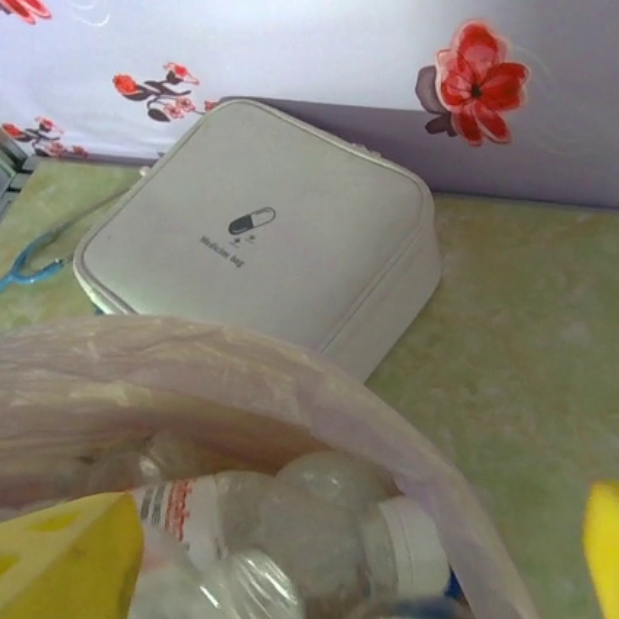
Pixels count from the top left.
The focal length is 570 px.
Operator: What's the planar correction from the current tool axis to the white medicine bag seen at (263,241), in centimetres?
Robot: 7.1 centimetres to the left, 7.8 centimetres down
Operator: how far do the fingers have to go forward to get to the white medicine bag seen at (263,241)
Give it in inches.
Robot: About 13.9 inches
